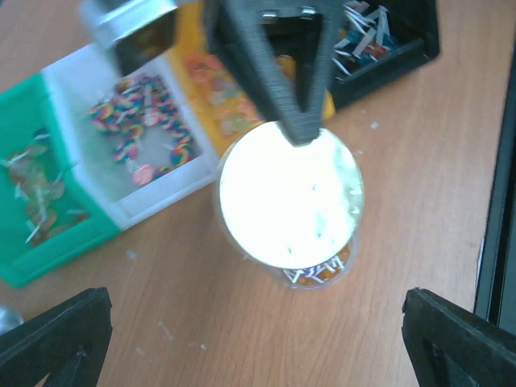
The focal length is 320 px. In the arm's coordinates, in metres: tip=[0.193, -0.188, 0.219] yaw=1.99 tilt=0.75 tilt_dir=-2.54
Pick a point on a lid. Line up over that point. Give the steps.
Lid: at (291, 201)
Where the gripper would land: (295, 299)
Offset right in the picture ≈ 0.007 m
Offset up in the picture ≈ 0.053 m
Picture right, in the arm's axes = (cos(yaw), sin(yaw)) = (cos(1.99), sin(1.99)) = (-0.407, 0.913)
Picture up, in the arm's axes = (-sin(yaw), cos(yaw)) = (-0.913, -0.407)
Move = offset right × picture right + offset up × picture up = 0.007 × (-0.407, 0.913) + 0.053 × (-0.913, -0.407) = (-0.051, -0.015) m
Target = tip + move = (0.193, -0.188) + (-0.051, -0.015) = (0.142, -0.203) m
Distance to move = √((-0.051)² + (-0.015)²) = 0.053 m
Lined up to begin with (within 0.02 m)? 0.053 ≥ 0.02, so no
